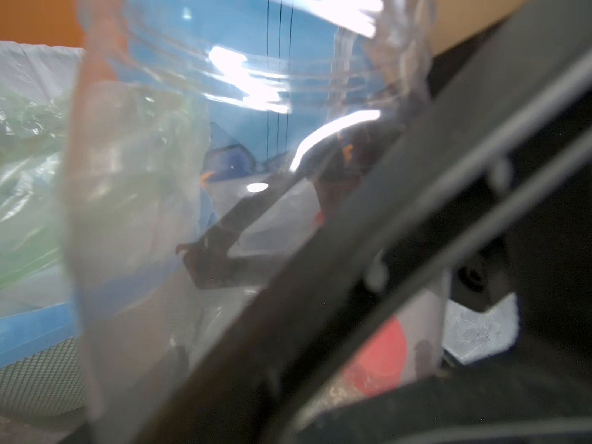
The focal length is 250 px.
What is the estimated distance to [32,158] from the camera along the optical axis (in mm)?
105

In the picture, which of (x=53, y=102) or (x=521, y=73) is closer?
(x=521, y=73)

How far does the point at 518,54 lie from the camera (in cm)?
3.3

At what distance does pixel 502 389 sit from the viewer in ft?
0.098

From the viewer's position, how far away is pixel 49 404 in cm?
22.0

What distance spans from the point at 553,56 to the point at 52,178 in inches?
6.18

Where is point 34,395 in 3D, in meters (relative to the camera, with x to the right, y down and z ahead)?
(-0.199, 0.124, 0.202)

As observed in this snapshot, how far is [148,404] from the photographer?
0.240 feet

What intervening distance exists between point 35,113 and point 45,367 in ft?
0.762

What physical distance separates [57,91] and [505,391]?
39.5 centimetres

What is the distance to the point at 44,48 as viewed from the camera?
0.835 ft

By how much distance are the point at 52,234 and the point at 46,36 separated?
0.408 meters

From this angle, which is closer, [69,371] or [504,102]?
[504,102]

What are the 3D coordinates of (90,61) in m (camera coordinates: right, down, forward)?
(-0.228, -0.168, 0.286)

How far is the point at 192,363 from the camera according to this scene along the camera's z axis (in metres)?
0.187

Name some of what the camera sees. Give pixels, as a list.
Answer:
- jar (190, 154)

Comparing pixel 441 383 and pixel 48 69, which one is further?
pixel 48 69

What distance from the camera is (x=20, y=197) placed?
102 millimetres
